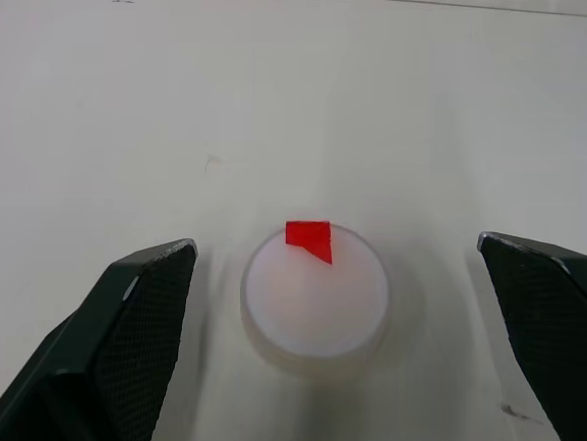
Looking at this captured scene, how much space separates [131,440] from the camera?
0.066 meters

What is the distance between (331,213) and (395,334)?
4.0cm

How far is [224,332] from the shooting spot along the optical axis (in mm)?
97

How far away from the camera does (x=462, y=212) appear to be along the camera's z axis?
121 mm

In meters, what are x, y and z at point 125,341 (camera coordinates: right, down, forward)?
(-0.027, 0.019, 0.064)

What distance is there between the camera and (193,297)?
4.01 inches

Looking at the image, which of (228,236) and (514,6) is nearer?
(228,236)

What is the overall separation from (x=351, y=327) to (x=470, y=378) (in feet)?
0.104

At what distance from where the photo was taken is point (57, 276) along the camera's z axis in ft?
0.343

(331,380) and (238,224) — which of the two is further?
(238,224)

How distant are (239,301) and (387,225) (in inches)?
1.89

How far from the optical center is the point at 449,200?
12.4cm

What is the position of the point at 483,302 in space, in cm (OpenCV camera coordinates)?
(4.9, 2.1, 10.2)

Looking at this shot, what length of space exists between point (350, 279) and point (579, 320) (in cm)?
4.5

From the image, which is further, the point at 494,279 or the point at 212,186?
the point at 212,186

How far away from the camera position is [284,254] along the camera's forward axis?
0.320 feet

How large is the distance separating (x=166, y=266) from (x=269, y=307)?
2.5 centimetres

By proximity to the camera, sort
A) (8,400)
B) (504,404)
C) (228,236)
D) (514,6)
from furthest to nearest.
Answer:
(514,6), (228,236), (504,404), (8,400)

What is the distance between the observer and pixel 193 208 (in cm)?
12.0

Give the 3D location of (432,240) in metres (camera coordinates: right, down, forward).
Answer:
(0.040, 0.006, 0.114)

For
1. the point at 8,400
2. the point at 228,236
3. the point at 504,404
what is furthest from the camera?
the point at 228,236

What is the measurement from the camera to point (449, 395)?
9.1 centimetres
